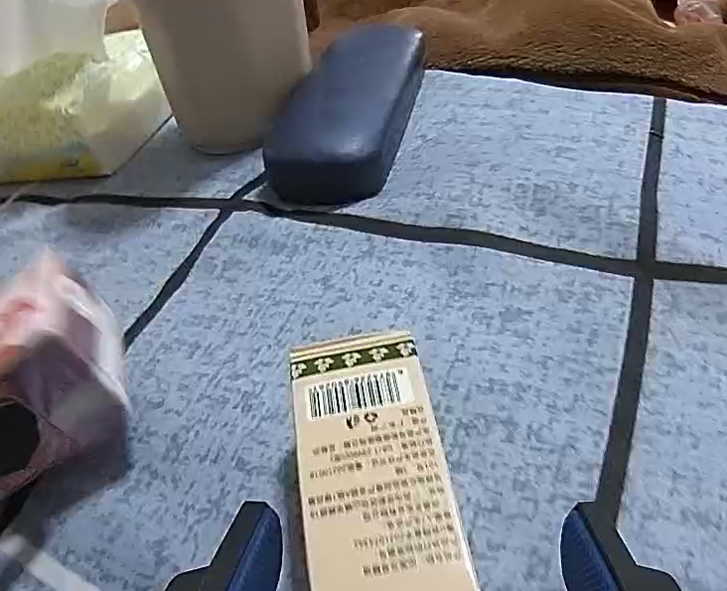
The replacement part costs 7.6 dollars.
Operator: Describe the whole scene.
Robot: Several household items rest on a light blue surface crossed by dark lines, including a printed beige box, a dark blue case and a beige container. A clear plastic package with yellow colouring is at the upper left, and a blurry pinkish object is at the left edge. Brown fuzzy fabric lies along the top, and two gripper fingers show at the bottom.
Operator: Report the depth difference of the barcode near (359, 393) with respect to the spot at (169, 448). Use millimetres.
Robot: Roughly -34mm
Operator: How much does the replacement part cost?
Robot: 7.6 dollars
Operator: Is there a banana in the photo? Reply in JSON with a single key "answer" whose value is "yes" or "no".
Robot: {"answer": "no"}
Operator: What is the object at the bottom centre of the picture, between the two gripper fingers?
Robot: It is a beige cardboard box with printed text on it.
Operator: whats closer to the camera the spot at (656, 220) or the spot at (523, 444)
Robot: The spot at (523, 444)
